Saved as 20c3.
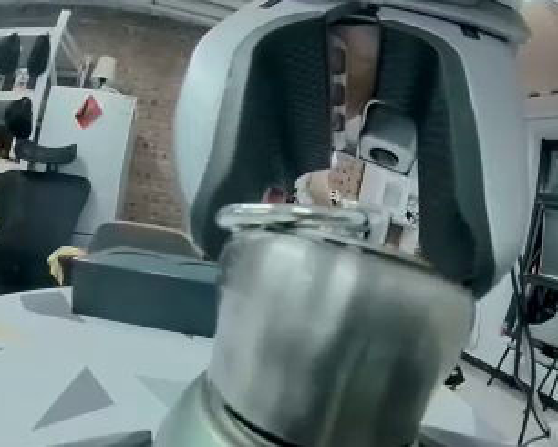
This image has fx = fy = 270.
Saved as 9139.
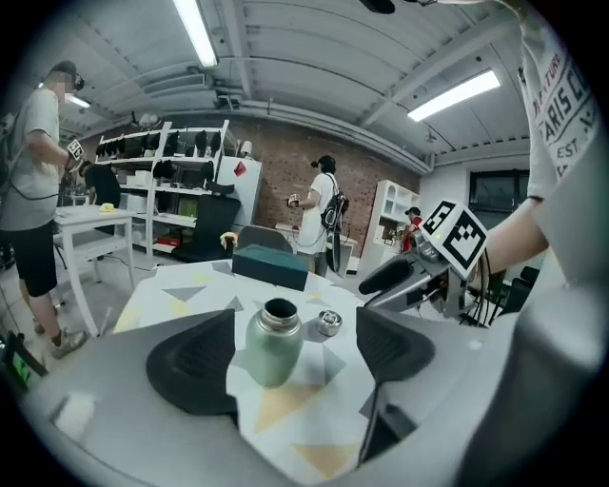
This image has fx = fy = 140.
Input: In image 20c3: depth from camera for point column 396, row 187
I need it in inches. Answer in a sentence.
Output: The camera sees point column 396, row 187 at a depth of 100.0 inches.
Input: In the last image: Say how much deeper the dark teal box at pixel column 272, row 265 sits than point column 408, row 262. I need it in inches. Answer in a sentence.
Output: Along the optical axis, the dark teal box at pixel column 272, row 265 is offset behind point column 408, row 262 by 8.7 inches.
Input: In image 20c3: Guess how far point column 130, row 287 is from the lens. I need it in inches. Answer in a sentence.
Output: Point column 130, row 287 lies at roughly 11.3 inches from the camera.
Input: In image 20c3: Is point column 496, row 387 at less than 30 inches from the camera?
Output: No
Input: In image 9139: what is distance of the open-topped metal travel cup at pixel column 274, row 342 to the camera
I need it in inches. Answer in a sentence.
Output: The distance between the lens and the open-topped metal travel cup at pixel column 274, row 342 is 5.0 inches.
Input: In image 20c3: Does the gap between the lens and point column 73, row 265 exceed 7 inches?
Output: Yes
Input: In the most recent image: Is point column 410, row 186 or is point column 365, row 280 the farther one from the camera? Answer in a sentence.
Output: Of point column 410, row 186 and point column 365, row 280, the one sitting further away is point column 410, row 186.
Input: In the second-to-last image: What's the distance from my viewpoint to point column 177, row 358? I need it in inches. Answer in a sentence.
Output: The depth of point column 177, row 358 is 9.2 inches.
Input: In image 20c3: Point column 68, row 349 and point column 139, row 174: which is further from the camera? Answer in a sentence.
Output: Of point column 68, row 349 and point column 139, row 174, the more remote from the camera is point column 139, row 174.
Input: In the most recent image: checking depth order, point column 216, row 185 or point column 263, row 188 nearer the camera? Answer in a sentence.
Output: Of point column 216, row 185 and point column 263, row 188, the camera is closer to point column 216, row 185.
